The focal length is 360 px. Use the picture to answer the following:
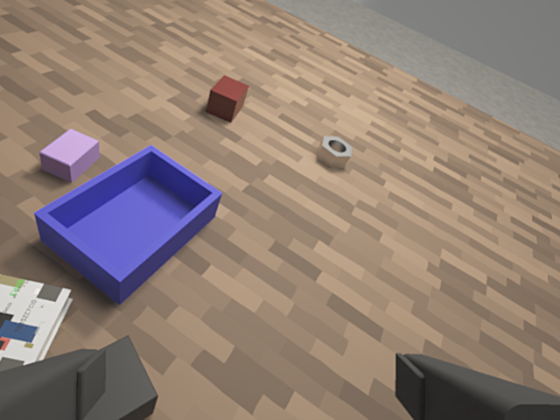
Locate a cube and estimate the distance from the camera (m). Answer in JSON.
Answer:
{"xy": [124, 386], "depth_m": 0.196}

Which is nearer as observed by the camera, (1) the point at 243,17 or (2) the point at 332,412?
(2) the point at 332,412

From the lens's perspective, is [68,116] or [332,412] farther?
[68,116]

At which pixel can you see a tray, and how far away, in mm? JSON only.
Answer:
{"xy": [128, 220], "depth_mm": 311}

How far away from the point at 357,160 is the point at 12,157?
398mm

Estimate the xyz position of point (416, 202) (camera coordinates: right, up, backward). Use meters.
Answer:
(0.171, 0.010, -0.478)

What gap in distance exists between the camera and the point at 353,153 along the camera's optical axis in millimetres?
509

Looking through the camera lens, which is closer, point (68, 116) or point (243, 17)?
point (68, 116)

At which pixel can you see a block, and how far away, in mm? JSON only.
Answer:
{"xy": [69, 155], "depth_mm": 312}

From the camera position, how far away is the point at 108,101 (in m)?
0.41

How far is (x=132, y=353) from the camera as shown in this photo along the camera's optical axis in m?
0.21

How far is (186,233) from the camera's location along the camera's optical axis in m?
0.30

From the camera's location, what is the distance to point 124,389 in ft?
0.64

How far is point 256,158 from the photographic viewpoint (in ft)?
1.42

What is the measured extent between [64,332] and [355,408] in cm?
21.7

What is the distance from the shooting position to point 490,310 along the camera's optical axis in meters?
0.39

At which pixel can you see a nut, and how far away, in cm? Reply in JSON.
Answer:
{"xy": [332, 156], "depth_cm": 45.8}

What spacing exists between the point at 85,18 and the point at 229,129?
0.31 metres

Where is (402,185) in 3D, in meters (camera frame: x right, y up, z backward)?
(0.159, 0.033, -0.495)

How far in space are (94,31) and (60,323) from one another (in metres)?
0.45

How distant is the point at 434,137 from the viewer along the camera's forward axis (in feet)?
2.03
